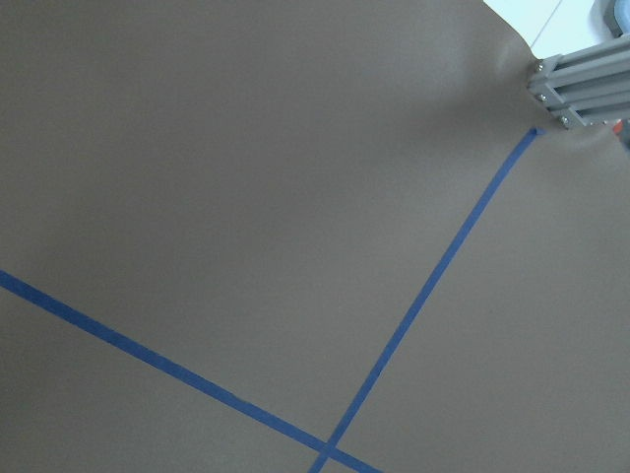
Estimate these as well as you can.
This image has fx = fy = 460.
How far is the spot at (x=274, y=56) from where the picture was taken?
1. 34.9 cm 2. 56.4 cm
1.
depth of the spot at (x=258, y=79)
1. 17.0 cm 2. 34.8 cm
2.
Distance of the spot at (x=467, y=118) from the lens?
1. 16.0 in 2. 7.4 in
1.
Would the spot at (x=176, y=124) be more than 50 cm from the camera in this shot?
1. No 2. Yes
1.
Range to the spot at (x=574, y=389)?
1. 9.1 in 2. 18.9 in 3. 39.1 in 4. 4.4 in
2.
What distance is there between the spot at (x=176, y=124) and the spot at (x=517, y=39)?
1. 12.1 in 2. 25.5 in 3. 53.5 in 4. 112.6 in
1.
